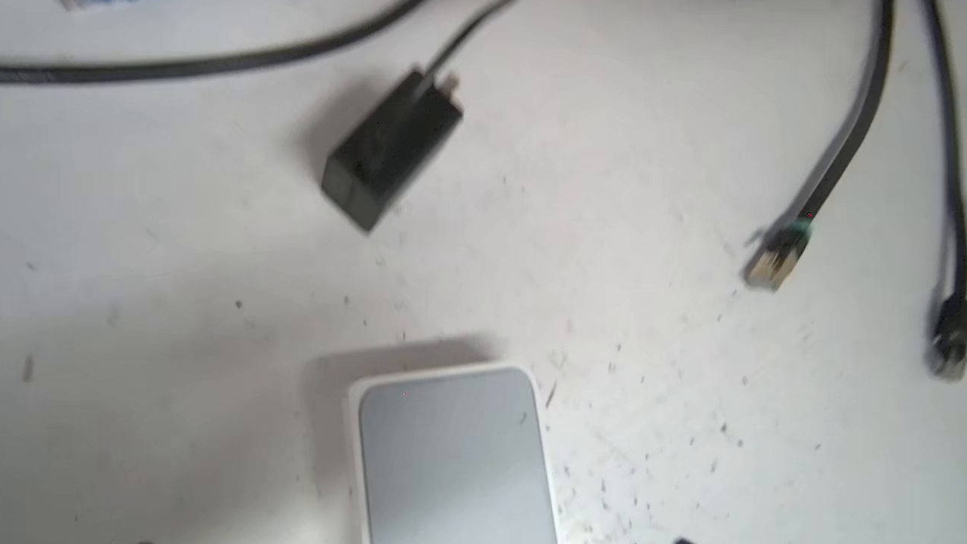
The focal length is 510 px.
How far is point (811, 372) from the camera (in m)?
0.25
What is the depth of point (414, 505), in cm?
16.7
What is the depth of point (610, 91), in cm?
25.1
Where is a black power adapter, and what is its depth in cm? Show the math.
Location: (405, 129)
Endpoints: (339, 206), (438, 86)
Size in pixels = √((438 - 339)² + (206 - 86)²) = 156 px
Physical size ≈ 5.6 cm
Depth = focal length · physical size / size in pixels = 510 · 5.6 / 156 = 18.3 cm
